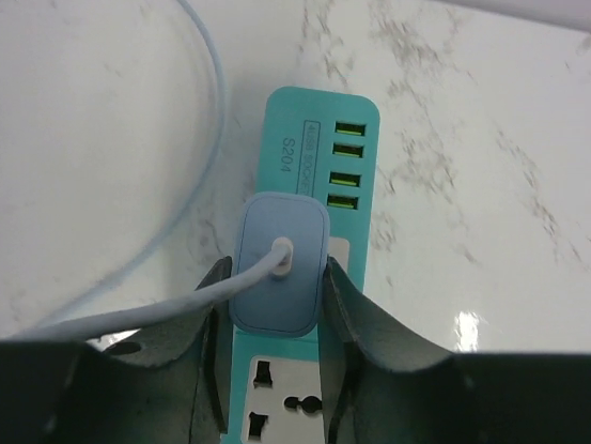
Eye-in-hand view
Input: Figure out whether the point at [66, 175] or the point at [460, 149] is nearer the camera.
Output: the point at [66, 175]
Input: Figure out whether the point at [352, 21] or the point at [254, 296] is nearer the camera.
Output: the point at [254, 296]
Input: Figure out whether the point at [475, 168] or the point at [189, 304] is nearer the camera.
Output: the point at [189, 304]
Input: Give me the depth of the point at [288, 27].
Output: 211 mm
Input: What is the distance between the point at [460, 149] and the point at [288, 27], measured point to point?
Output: 114 mm
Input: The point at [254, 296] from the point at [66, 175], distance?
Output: 114 mm
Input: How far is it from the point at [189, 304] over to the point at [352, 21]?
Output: 184 mm
